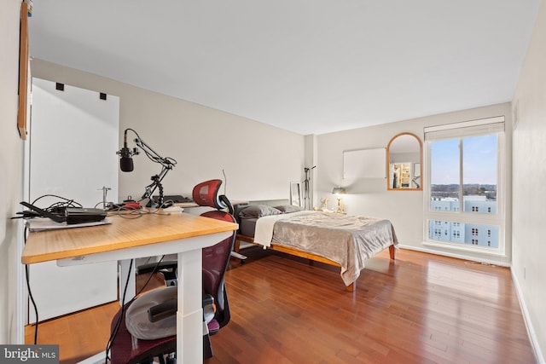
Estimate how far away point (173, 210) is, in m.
1.579
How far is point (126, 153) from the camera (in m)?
1.439
